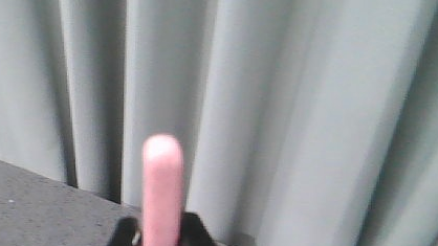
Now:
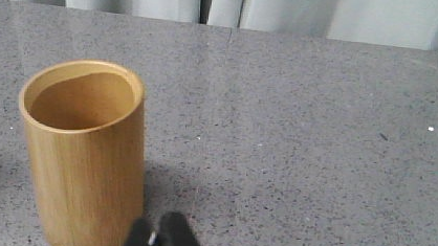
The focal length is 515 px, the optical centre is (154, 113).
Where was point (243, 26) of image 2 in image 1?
out of view
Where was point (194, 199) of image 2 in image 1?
out of view
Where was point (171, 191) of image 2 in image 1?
out of view
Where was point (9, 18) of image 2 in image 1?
hidden
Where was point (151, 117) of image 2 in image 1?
out of view
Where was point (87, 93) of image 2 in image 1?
out of view
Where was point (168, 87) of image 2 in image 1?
out of view
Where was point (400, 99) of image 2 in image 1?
out of view
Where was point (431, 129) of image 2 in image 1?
out of view
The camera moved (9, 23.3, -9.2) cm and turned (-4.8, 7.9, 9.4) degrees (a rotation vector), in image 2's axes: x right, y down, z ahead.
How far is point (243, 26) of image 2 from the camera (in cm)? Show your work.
Same point in image 1: out of view, so can't triangulate
Depth by eye ≈ 68.1 cm
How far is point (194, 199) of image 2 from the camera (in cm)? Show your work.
Same point in image 1: out of view, so can't triangulate
Depth by eye ≈ 43.6 cm
